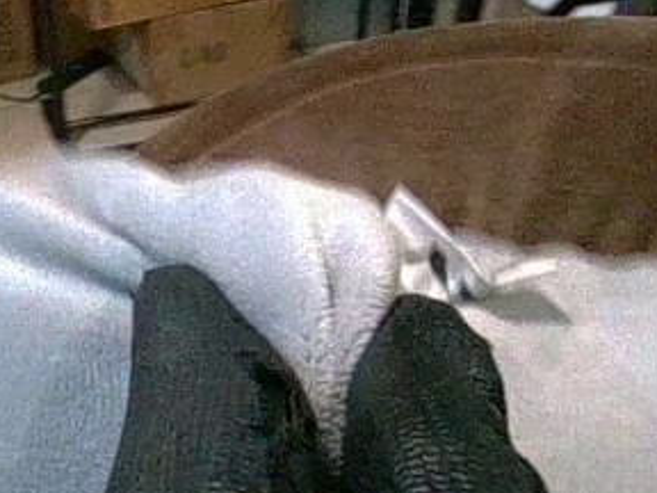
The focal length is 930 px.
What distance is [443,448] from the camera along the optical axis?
0.220 feet

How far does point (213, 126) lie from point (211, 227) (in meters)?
0.567

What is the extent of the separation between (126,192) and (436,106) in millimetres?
542

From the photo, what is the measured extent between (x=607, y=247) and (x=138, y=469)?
542 mm

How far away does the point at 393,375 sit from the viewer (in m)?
0.074

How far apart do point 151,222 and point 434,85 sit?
553 mm

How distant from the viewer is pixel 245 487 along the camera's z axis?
6.2cm

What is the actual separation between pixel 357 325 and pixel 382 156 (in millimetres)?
551

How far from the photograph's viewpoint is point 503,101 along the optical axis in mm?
621

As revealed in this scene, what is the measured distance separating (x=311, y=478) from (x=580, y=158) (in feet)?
1.814

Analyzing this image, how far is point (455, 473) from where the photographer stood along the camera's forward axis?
0.213 feet

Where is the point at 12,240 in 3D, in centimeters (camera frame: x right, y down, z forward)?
(-3.6, -0.1, 10.4)

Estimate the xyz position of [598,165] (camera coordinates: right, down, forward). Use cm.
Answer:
(16.4, -5.0, 58.8)

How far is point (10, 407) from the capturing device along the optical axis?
100mm

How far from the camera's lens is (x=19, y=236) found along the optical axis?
0.104m

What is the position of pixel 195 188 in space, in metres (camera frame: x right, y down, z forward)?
(-0.015, -0.006, 0.101)

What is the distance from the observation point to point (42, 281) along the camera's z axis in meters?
0.103

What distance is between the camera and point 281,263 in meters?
0.088
